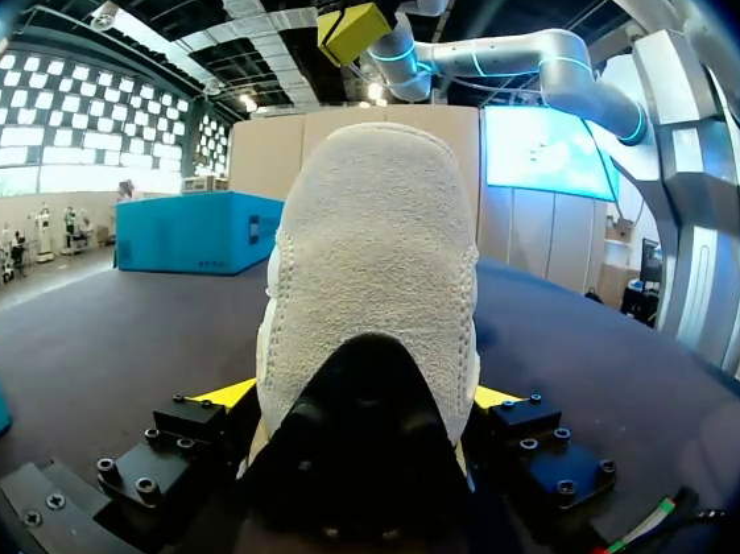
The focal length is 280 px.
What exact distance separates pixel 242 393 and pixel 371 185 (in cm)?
8.7

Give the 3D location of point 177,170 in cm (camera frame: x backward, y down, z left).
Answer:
(-485.9, -241.3, 431.1)

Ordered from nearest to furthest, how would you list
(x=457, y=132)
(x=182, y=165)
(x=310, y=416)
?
(x=310, y=416), (x=457, y=132), (x=182, y=165)

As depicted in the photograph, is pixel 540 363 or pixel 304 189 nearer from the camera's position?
pixel 304 189

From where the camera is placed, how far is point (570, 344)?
222 mm

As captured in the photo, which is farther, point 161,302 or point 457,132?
point 457,132

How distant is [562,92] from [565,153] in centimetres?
155.7

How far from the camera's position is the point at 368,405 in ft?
0.21

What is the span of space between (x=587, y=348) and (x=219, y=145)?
24.017 feet

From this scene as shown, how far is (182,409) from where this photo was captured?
6.4 centimetres

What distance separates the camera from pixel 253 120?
233.5 cm

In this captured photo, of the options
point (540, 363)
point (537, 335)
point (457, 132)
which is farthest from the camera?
point (457, 132)

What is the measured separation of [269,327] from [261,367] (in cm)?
1.3

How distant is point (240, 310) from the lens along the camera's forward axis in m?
0.28

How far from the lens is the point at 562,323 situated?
28.1cm

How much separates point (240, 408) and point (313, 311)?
0.05 metres

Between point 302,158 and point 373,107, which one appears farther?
point 302,158

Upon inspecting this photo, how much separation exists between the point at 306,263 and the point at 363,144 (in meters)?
0.04

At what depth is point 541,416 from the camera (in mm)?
64

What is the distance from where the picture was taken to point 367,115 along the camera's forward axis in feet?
7.17

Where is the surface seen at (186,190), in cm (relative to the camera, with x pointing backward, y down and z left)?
(-353.6, -136.5, 285.7)

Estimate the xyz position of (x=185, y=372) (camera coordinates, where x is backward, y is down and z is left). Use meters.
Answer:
(-0.150, 0.065, 0.124)

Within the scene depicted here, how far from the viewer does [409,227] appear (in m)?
0.08
